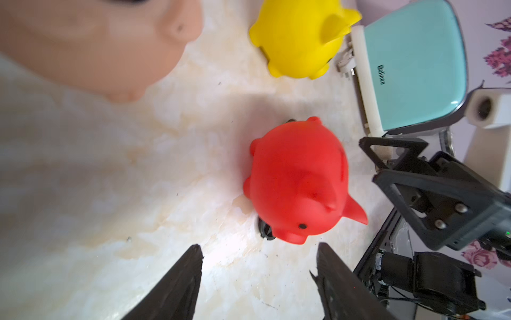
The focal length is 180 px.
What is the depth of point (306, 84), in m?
0.332
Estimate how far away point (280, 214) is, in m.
0.158
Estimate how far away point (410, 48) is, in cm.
39.6
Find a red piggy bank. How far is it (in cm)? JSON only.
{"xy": [295, 187], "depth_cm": 14.9}
